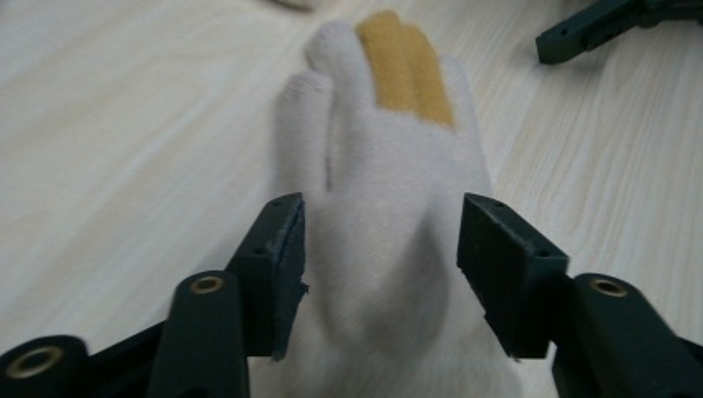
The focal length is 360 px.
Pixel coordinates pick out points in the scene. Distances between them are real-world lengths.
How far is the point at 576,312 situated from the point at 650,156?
0.164m

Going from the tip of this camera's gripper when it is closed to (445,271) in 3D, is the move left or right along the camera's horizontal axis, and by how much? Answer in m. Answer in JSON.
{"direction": "right", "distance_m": 0.019}

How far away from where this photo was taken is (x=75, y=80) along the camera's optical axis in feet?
0.470

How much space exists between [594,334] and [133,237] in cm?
13.1

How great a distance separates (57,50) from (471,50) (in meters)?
0.190

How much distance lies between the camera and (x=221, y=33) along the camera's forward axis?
0.165 meters

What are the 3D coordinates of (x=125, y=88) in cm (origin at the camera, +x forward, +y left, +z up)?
(14.5, 9.2, 4.5)

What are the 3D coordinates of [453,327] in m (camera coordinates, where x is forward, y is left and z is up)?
(0.125, -0.035, -0.045)

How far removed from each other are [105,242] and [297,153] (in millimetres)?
73

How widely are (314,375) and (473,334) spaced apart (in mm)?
55

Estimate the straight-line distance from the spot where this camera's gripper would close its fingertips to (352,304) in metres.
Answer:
0.028

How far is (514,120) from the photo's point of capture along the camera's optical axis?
0.173 metres

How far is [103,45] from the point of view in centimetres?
15.2

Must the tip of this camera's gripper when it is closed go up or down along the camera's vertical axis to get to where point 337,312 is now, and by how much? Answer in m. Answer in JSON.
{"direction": "down", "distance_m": 0.030}

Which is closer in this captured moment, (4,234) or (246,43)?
(4,234)

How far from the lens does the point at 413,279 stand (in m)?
0.115

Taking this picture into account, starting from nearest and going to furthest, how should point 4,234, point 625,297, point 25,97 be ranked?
point 625,297
point 4,234
point 25,97

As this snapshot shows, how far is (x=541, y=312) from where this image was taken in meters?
0.072

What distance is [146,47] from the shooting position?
156 mm

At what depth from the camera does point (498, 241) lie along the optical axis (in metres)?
0.081

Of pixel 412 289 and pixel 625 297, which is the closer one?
pixel 625 297

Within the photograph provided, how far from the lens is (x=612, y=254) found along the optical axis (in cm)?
15.1

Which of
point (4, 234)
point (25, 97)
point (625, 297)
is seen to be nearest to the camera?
point (625, 297)

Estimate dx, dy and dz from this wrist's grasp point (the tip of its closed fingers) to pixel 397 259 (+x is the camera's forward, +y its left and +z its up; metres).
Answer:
(0.007, -0.006, -0.013)

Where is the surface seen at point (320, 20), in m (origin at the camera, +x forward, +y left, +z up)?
(0.179, 0.015, 0.089)

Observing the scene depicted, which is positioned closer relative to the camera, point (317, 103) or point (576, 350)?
point (576, 350)
